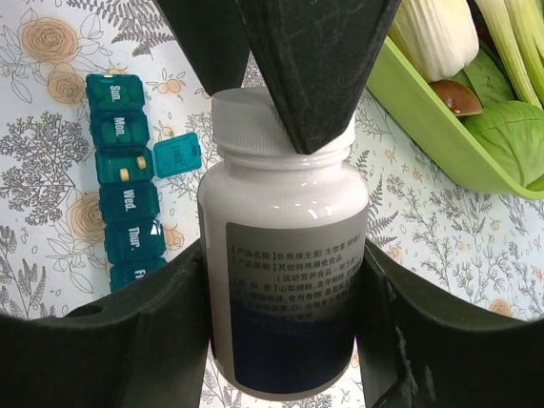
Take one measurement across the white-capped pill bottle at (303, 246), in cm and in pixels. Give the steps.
Physical size ≈ 4.6 cm
Edges: (201, 238), (363, 251)
Size in pixels = √((363 - 201)² + (251 - 238)²) = 163 px
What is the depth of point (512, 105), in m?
0.380
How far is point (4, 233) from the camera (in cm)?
25.7
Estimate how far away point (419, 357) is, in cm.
6.6
